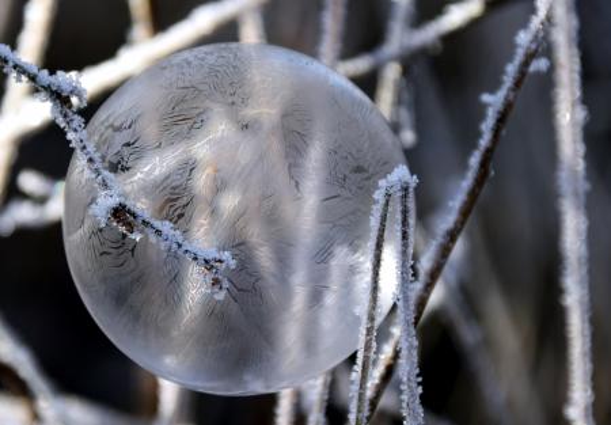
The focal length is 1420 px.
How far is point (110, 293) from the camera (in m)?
0.19
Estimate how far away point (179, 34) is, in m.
0.26
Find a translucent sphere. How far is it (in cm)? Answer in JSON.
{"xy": [243, 201], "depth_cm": 17.9}
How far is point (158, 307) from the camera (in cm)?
18.4
